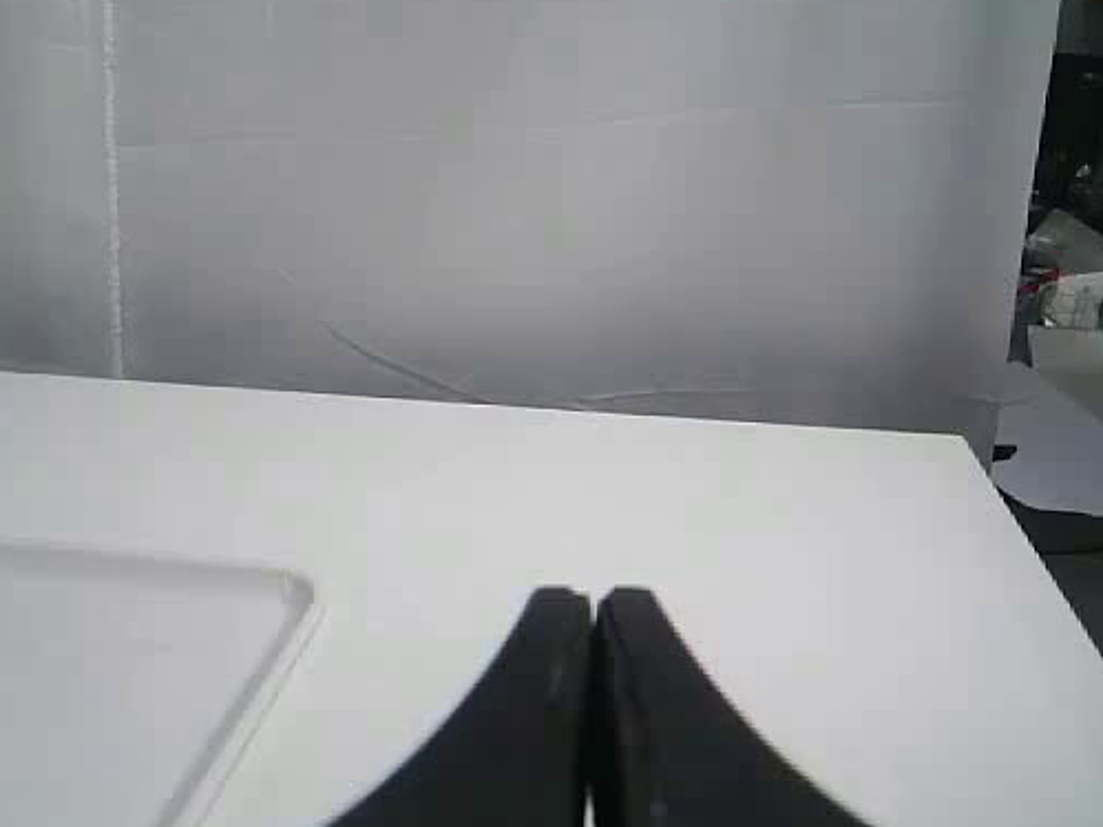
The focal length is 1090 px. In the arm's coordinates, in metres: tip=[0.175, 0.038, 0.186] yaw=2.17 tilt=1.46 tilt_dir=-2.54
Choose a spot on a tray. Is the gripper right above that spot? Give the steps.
Tray: pixel (74, 695)
Where the gripper would land: below the picture
Error right in the picture ≈ -0.190 m
Error up in the picture ≈ 0.250 m
Picture right, in the arm's axes = (cos(yaw), sin(yaw)) = (cos(2.17), sin(2.17)) = (-0.564, 0.826)
Picture up, in the arm's axes = (-sin(yaw), cos(yaw)) = (-0.826, -0.564)
Move = error right × picture right + error up × picture up = -0.190 × (-0.564, 0.826) + 0.250 × (-0.826, -0.564) = (-0.099, -0.298) m
New position = tip + move = (0.175, 0.038) + (-0.099, -0.298) = (0.076, -0.260) m
Distance to move = √((-0.099)² + (-0.298)²) = 0.314 m
Lined up (within 0.02 m)? 0.314 ≥ 0.02, so no
